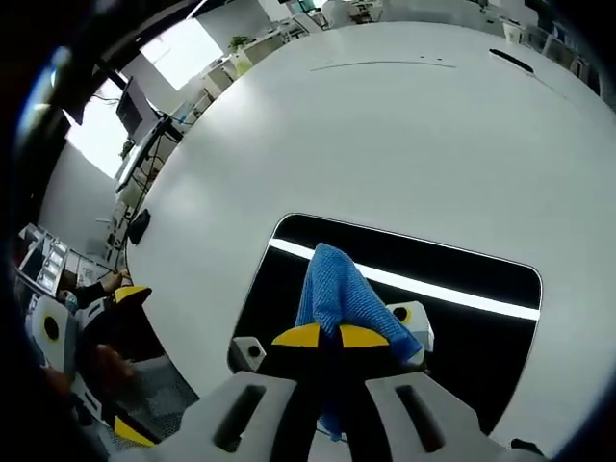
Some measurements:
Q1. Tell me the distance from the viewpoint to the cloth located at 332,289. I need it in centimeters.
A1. 10.7 centimeters

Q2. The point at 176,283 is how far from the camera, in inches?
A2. 8.7 inches

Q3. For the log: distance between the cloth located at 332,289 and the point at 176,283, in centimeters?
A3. 23.3 centimeters

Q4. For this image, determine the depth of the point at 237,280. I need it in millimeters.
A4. 180 millimeters

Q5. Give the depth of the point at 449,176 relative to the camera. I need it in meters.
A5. 0.140 meters

